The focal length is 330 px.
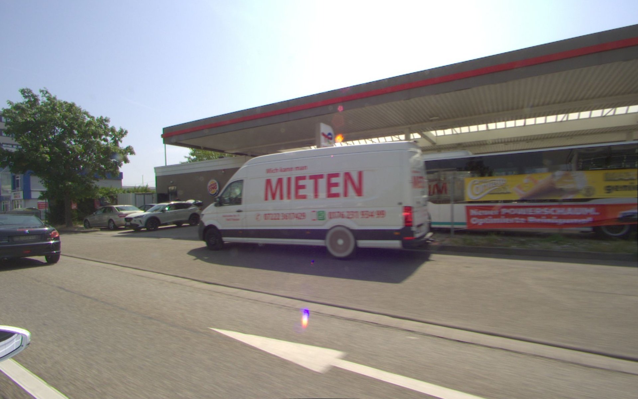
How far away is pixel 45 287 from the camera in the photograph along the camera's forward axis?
658 cm

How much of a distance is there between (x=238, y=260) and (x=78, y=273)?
151 inches

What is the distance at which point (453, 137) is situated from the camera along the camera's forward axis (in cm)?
2239

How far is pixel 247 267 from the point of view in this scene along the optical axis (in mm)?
7935

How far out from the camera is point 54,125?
70.2 feet

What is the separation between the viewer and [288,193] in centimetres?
884

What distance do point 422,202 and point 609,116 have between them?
59.7 ft

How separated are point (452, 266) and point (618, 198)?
5.18 metres

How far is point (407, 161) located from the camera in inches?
289

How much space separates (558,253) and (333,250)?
5.22 metres

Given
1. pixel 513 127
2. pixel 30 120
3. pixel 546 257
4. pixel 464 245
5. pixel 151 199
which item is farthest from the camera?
pixel 151 199

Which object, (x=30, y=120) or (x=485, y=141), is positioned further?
(x=485, y=141)

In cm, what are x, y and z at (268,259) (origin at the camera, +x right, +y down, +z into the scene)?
(-137, 139, 878)

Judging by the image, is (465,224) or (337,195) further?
(465,224)

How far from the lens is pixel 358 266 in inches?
302

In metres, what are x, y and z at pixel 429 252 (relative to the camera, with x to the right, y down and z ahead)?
(3.02, 1.23, 8.95)

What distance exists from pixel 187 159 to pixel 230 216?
39.9m

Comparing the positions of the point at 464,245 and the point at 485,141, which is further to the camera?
the point at 485,141

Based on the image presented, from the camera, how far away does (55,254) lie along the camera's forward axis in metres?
8.58

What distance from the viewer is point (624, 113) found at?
18.1 metres

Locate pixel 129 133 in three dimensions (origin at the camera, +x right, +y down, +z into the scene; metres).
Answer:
(-13.45, -4.91, 23.11)

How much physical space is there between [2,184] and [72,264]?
51.1 meters

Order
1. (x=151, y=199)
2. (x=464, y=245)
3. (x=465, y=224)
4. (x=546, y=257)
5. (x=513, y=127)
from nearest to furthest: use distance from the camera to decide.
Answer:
(x=546, y=257) → (x=464, y=245) → (x=465, y=224) → (x=513, y=127) → (x=151, y=199)
